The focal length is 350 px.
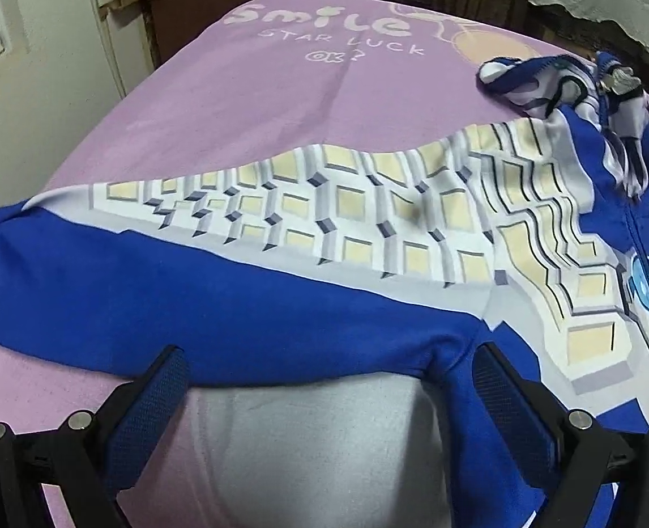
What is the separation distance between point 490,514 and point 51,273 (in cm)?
22.5

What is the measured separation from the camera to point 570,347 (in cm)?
13.8

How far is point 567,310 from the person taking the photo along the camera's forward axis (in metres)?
0.15

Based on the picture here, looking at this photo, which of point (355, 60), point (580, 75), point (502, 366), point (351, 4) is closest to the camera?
point (502, 366)

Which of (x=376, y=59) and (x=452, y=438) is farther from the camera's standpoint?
(x=376, y=59)

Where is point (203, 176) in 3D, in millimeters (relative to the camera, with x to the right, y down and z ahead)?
(-72, -51, 193)

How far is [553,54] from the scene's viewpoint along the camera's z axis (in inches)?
14.35

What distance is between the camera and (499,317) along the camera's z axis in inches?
5.61

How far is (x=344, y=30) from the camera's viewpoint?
0.33 metres

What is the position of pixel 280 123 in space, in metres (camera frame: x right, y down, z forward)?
(-0.031, -0.096, 0.225)

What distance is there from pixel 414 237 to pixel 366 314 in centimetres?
5.2

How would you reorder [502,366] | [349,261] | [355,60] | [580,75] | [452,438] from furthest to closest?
[355,60] > [580,75] > [349,261] > [452,438] > [502,366]

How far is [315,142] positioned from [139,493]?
21.5 centimetres

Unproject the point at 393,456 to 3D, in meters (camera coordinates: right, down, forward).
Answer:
(0.026, 0.074, 0.117)

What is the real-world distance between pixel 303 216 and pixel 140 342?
0.10 metres

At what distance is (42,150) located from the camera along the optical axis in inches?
27.96

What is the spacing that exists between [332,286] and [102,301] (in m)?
0.11

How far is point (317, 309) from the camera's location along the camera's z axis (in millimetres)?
145

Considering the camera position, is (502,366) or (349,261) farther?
(349,261)

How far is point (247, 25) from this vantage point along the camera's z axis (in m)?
0.34

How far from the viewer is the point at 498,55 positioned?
1.095ft

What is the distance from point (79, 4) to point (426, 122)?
3.545ft

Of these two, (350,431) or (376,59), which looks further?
(376,59)
